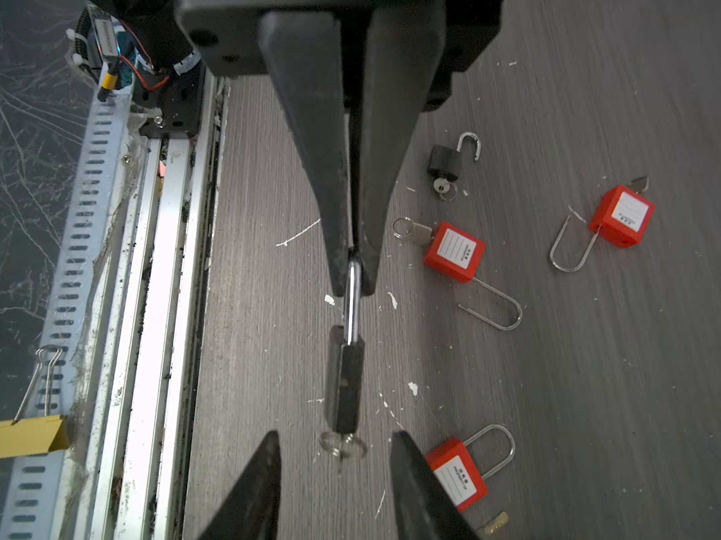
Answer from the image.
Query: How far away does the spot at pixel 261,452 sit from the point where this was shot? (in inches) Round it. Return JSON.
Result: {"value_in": 3}
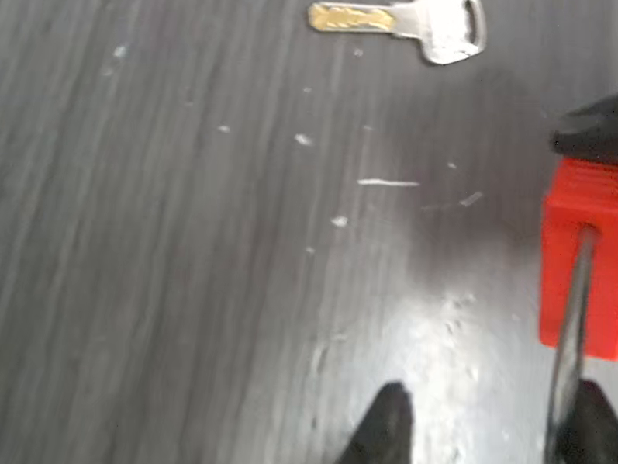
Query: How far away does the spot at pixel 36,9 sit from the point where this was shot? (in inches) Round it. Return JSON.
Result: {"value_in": 5}
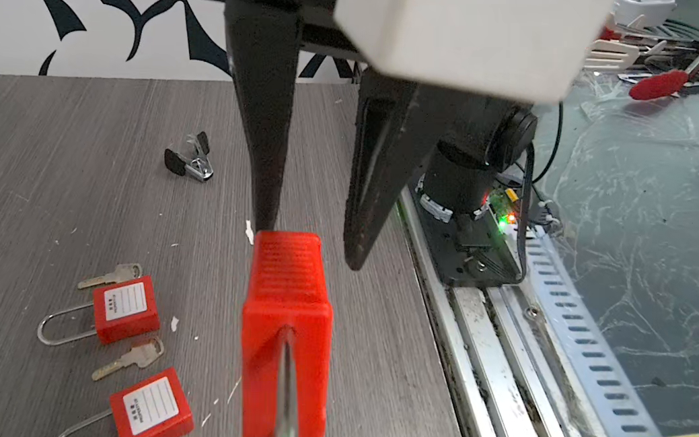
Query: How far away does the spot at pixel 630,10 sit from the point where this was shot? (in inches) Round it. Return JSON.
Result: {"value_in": 33}
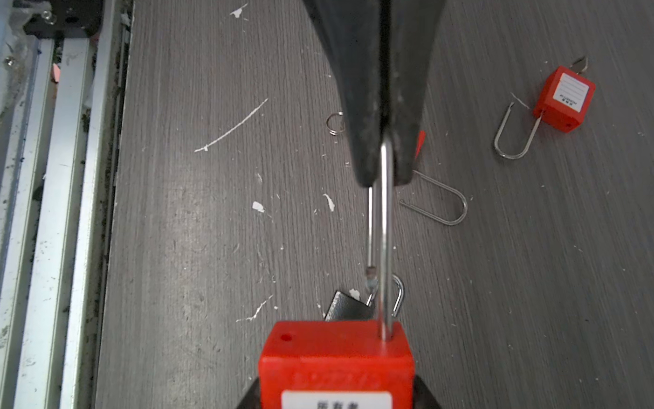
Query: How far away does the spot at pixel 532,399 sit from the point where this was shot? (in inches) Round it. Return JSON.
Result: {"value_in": 9}
